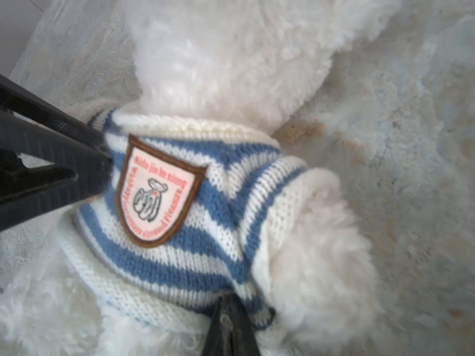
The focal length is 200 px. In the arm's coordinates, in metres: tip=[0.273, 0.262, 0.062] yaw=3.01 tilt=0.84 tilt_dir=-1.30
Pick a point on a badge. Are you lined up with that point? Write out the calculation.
Badge: pixel (159, 181)
Where the gripper would land if it went straight down: (223, 306)
Gap right in the image ≈ -0.010 m
Gap up in the image ≈ 0.047 m
Image right, in the arm's axes = (cos(yaw), sin(yaw)) = (cos(3.01), sin(3.01)) = (-0.991, 0.131)
Image up, in the arm's axes = (-sin(yaw), cos(yaw)) = (-0.131, -0.991)
Move = gap right * image right + gap up * image up = -0.010 * (-0.991, 0.131) + 0.047 * (-0.131, -0.991) = (0.004, -0.048) m
Target = tip + move = (0.273, 0.262) + (0.004, -0.048) = (0.277, 0.214) m
Distance to move = sqrt(0.004^2 + (-0.048)^2) = 0.048 m
Lined up (within 0.02 m)? 0.048 >= 0.02, so no
